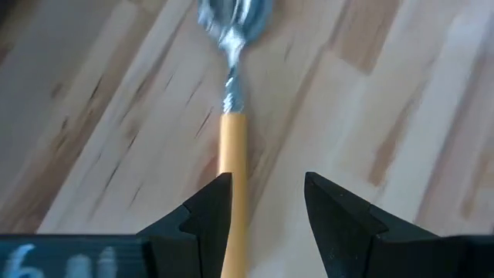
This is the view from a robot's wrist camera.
[INFO] the orange-tan handle left/right of gripper: Left
[INFO] the orange-tan handle depth (from camera): 0.136 meters
